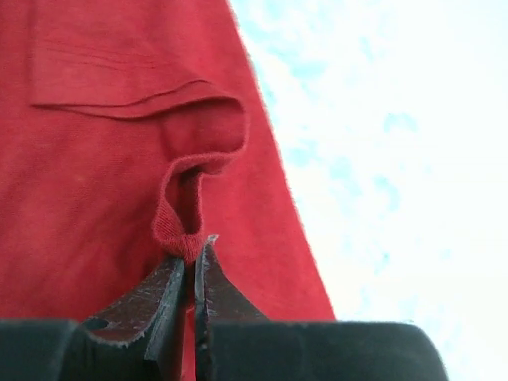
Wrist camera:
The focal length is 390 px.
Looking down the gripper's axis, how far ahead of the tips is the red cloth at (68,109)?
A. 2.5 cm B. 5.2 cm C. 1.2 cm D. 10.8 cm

B

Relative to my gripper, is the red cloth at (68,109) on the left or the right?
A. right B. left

B

